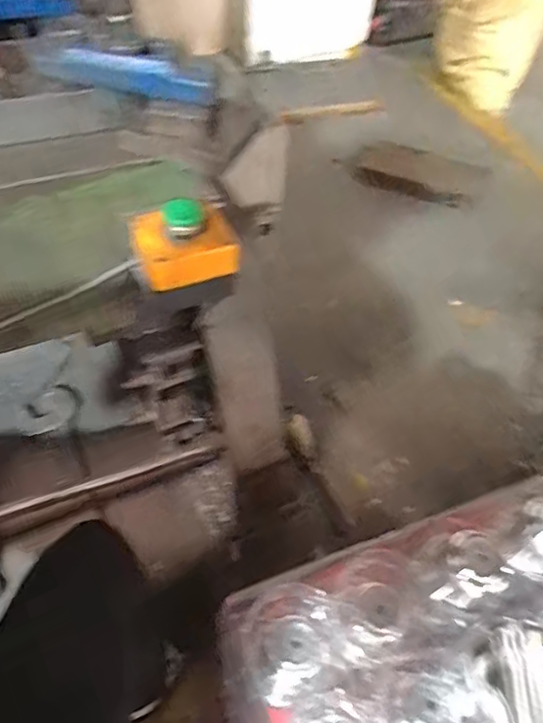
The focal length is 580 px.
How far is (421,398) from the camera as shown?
135.0 centimetres

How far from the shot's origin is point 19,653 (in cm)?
60.8

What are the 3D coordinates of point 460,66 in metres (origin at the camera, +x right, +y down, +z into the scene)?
(0.742, -1.162, 2.265)

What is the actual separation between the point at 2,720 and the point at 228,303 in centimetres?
53.7

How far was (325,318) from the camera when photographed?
1468mm

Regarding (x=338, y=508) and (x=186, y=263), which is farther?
(x=338, y=508)

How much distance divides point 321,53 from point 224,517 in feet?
6.569

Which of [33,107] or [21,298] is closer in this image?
[33,107]

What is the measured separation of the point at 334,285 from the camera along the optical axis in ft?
5.104

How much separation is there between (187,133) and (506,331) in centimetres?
120.6

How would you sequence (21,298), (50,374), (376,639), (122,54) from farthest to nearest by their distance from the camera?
(50,374) > (376,639) > (21,298) > (122,54)

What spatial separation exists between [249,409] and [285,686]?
386mm

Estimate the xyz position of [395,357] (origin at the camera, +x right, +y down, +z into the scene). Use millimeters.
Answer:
(315, -11, 1464)

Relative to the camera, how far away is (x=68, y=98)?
0.515 meters

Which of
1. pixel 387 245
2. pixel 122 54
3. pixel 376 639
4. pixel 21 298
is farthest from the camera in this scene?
pixel 387 245

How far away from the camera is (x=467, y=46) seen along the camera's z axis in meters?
2.200

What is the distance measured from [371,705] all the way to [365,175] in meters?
1.559

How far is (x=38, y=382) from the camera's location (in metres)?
1.277

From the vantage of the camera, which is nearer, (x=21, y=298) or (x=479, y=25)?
(x=21, y=298)

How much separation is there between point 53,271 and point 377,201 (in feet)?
4.584

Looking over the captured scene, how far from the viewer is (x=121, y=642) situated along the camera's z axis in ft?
2.103

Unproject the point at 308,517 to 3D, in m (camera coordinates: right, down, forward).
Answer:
(0.071, 0.300, 1.106)

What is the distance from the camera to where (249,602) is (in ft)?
2.082
